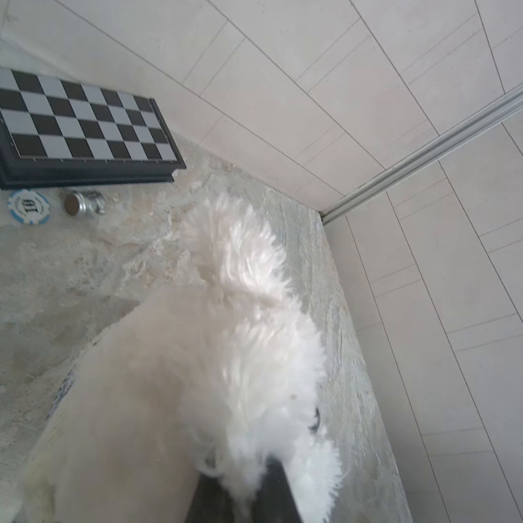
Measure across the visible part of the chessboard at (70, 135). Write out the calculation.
Physical span ~ 13.8 cm
Edges: (61, 185), (81, 83)
Span in pixels = sqrt((81 - 61)**2 + (185 - 83)**2) = 104 px
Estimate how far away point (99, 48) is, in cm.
47.4
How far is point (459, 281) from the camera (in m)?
0.71
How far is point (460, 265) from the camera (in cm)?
71.4
